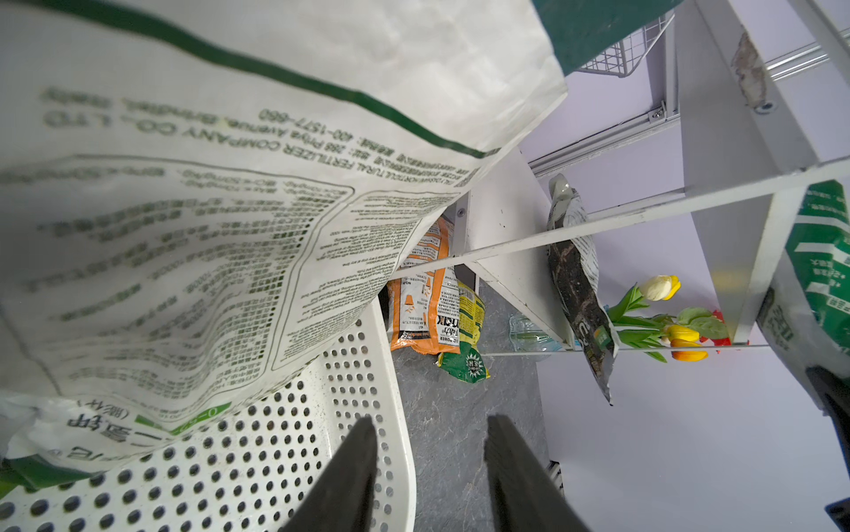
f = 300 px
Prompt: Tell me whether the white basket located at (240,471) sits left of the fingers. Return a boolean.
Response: true

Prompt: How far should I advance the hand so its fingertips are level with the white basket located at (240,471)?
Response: 75 mm

